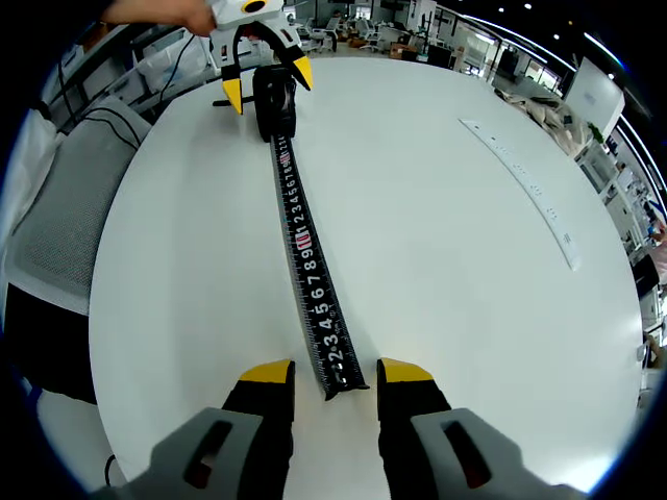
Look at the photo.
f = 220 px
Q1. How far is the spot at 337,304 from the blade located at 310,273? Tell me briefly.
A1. About 2.8 centimetres apart.

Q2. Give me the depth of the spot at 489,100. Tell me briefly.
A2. Maybe 39.1 centimetres.

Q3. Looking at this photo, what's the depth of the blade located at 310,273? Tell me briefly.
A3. 14.1 centimetres.

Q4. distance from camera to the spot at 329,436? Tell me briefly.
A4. 10.4 centimetres or so.

